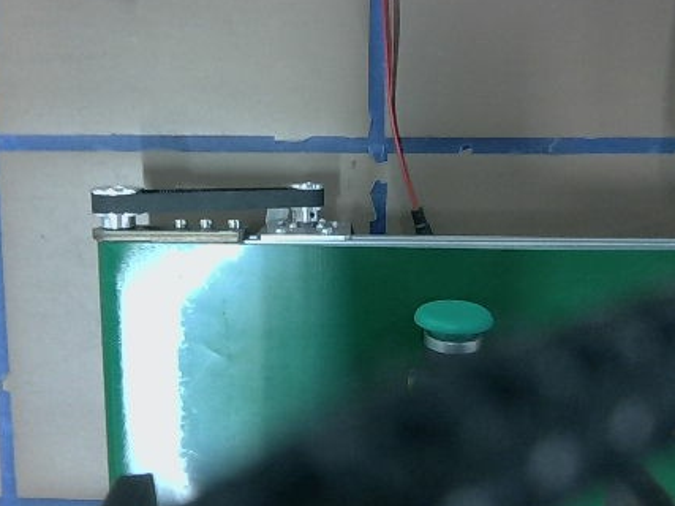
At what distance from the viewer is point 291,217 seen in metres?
0.408

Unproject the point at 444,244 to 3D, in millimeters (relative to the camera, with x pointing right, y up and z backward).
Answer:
(55, 5, -379)

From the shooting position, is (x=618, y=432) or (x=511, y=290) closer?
(x=618, y=432)

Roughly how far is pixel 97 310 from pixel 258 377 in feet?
0.437

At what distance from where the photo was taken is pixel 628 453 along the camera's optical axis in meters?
0.186

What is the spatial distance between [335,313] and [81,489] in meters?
0.230

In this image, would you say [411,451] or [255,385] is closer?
[411,451]

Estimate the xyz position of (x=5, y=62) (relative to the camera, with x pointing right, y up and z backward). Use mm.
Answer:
(-200, 115, -432)

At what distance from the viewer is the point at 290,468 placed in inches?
5.90

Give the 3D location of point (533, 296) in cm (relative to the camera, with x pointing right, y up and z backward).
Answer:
(10.1, -2.2, -38.2)

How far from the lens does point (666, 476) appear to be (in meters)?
0.402

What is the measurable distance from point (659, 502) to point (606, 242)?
0.273m

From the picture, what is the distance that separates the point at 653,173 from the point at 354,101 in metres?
0.184

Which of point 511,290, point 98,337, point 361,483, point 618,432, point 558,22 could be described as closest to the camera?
point 361,483

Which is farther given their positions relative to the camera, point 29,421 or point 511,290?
point 29,421

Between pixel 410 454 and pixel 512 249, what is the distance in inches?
9.30

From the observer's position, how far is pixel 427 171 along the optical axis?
0.444 metres

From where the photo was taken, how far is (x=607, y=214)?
1.472ft

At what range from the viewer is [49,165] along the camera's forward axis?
44.4cm

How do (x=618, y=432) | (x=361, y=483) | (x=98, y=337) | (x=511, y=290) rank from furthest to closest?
(x=98, y=337)
(x=511, y=290)
(x=618, y=432)
(x=361, y=483)

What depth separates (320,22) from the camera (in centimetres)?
42.8

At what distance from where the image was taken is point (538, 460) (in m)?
0.170
